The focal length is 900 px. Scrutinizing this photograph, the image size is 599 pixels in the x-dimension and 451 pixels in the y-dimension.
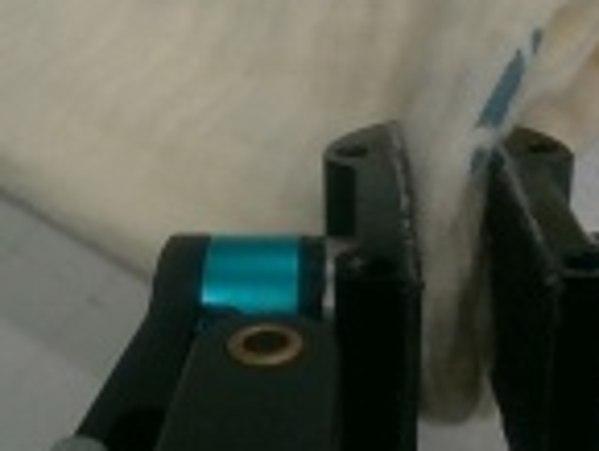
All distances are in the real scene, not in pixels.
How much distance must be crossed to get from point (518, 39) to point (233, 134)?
0.05 m

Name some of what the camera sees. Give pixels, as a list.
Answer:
- cloth (92, 18)

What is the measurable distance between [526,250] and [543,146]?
0.069ft

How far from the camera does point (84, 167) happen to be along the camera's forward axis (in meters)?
0.15

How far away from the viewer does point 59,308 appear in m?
0.15

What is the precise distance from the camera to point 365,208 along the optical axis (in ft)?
0.28

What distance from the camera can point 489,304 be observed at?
0.320 feet

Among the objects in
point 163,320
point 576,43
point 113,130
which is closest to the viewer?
point 163,320

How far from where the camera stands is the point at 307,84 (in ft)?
0.47

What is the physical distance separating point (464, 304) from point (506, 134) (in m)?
0.02

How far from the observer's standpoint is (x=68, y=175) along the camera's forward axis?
0.506 ft

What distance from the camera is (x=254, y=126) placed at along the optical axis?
145 millimetres

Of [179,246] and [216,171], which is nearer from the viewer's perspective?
[179,246]

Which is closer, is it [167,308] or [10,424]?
[167,308]

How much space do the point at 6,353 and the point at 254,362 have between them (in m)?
0.09

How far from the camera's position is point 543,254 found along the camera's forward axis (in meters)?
0.08

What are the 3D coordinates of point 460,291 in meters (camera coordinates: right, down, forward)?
(0.018, 0.007, 0.098)

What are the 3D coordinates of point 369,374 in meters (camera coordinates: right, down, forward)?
(0.006, 0.012, 0.077)
